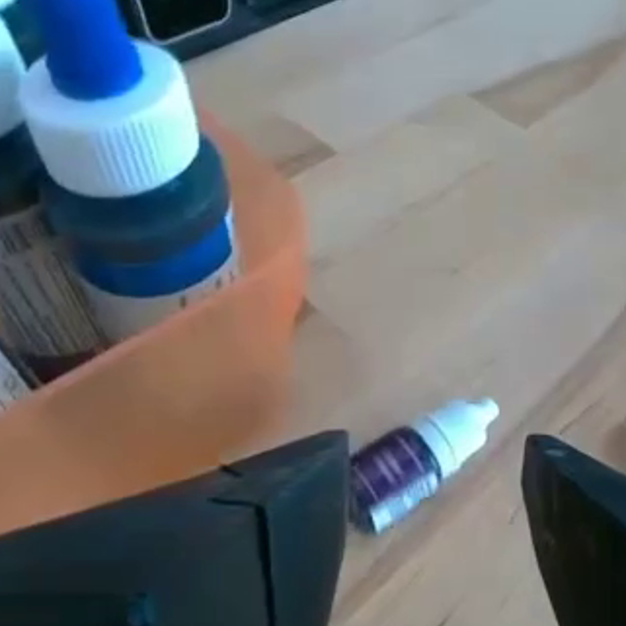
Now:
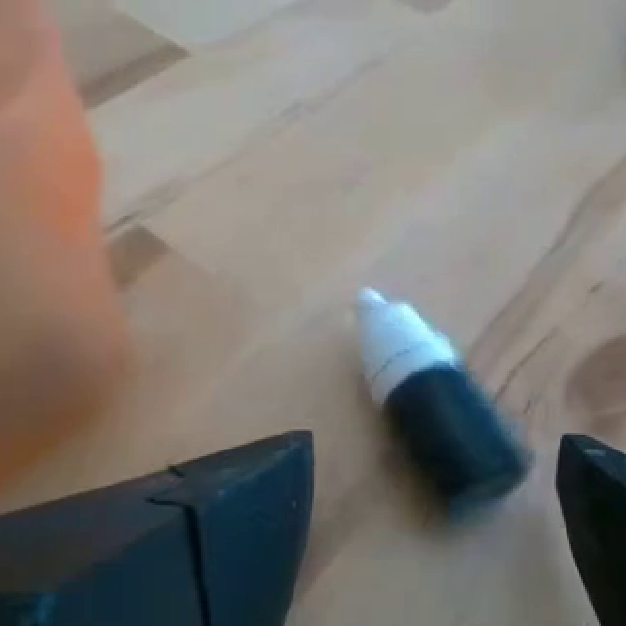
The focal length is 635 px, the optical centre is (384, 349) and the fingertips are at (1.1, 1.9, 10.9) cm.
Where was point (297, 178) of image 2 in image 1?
[411, 263]
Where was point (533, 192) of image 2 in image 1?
[594, 287]
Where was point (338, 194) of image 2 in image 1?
[441, 278]
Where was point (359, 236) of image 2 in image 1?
[455, 314]
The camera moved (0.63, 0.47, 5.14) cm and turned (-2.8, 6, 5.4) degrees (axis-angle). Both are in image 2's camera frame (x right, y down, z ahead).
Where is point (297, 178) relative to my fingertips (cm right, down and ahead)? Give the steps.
Match in image 1: (411, 263)
Lens distortion: small
With the camera's turn undone = (411, 263) rotated by (2.8, -6, -5.4) degrees = (335, 232)
Shift in y = 232 − 178 = 54 px
Pixels from centre = 232 − 349 = -117 px
Depth = (focal length × move down − pixels from centre × move ahead) ÷ shift = (635 × 0.47 − (-117) × 5.14) ÷ 54 = (298.45 − (-601.38)) ÷ 54 = 899.83 ÷ 54 = 16.7 cm
Right of the camera = (x − centre x) × depth ÷ focal length = (297 − 384) × 16.7 ÷ 635 = -2.3 cm
Down from the camera = (y − centre y) × depth ÷ focal length = (178 − 349) × 16.7 ÷ 635 = -4.5 cm
Offset = (right, down, depth) − fingertips = (-2.3, -4.5, 16.7) − (1.1, 1.9, 10.9) = (-3.4, -6.4, 5.8) cm
Between the fingers? no
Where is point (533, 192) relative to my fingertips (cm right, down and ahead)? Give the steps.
Match in image 1: (594, 287)
Lens distortion: small
With the camera's turn undone = (594, 287) rotated by (2.8, -6, -5.4) degrees = (516, 242)
Shift in y = 242 − 192 = 50 px
Pixels from centre = 242 − 349 = -107 px
Depth = (focal length × move down − pixels from centre × move ahead) ÷ shift = (635 × 0.47 − (-107) × 5.14) ÷ 50 = (298.45 − (-549.98)) ÷ 50 = 848.43 ÷ 50 = 17.0 cm
Right of the camera = (x − centre x) × depth ÷ focal length = (533 − 384) × 17.0 ÷ 635 = 4.0 cm
Down from the camera = (y − centre y) × depth ÷ focal length = (192 − 349) × 17.0 ÷ 635 = -4.2 cm
Offset = (right, down, depth) − fingertips = (4.0, -4.2, 17.0) − (1.1, 1.9, 10.9) = (2.9, -6.1, 6.1) cm
Between the fingers? no
